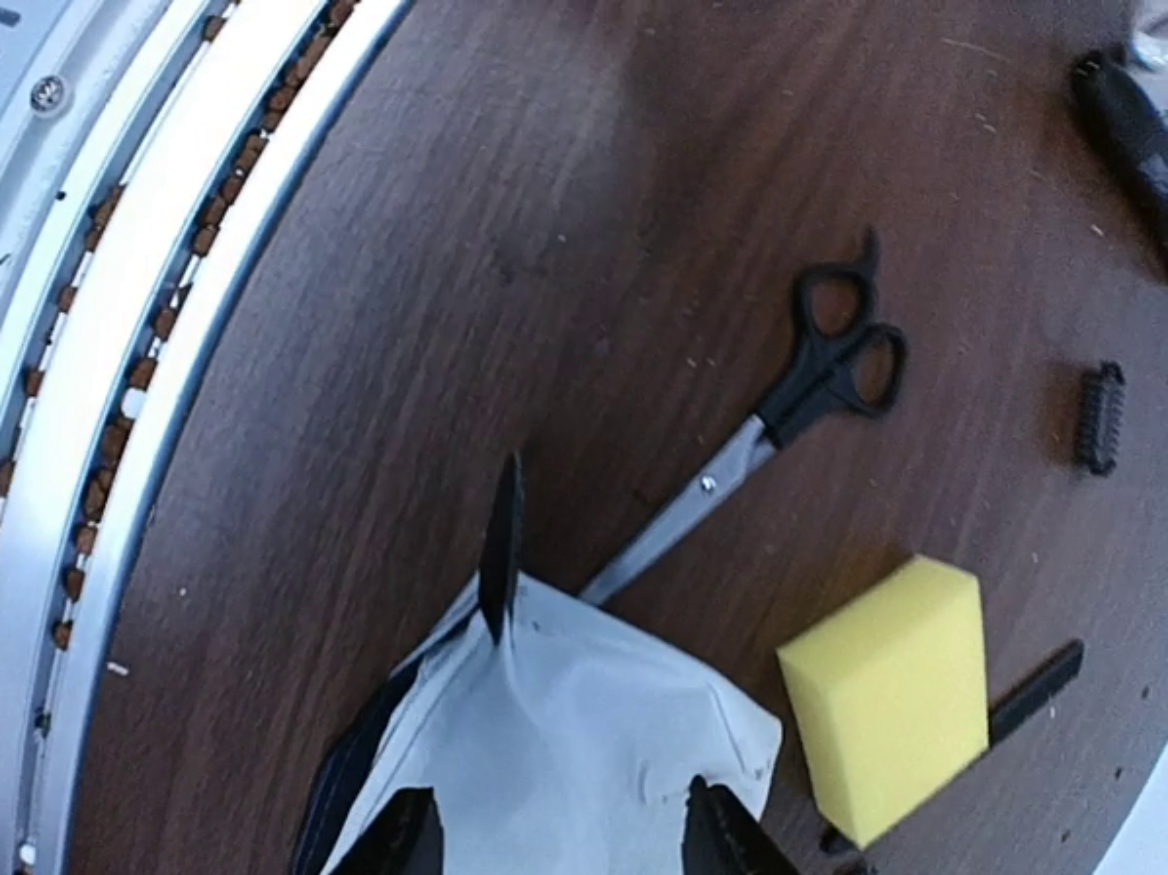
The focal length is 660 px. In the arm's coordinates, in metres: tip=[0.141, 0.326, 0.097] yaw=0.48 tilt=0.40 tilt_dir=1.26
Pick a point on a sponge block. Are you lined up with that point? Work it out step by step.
Sponge block: at (887, 678)
Going straight down, the gripper lands at: (482, 656)
Error right in the image ≈ 0.123 m
Error up in the image ≈ -0.027 m
Image right, in the arm's axes = (cos(yaw), sin(yaw)) = (cos(0.48), sin(0.48)) = (0.887, 0.462)
Image up, in the arm's axes = (-sin(yaw), cos(yaw)) = (-0.462, 0.887)
Move = error right × image right + error up × image up = 0.123 × (0.887, 0.462) + (-0.027) × (-0.462, 0.887) = (0.122, 0.033) m
Goal = tip + move = (0.141, 0.326) + (0.122, 0.033) = (0.263, 0.359) m
Distance to move = √(0.122² + 0.033²) = 0.126 m
Lined up (within 0.02 m)? 0.126 ≥ 0.02, so no
